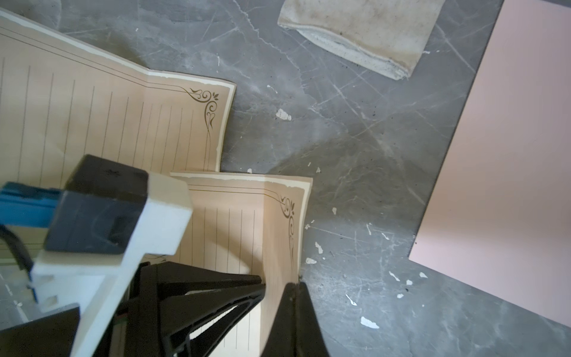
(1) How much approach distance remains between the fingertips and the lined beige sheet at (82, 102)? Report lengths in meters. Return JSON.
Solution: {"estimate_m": 0.133}
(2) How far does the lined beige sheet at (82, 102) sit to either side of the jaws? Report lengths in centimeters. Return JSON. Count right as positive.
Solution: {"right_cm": -19.8}
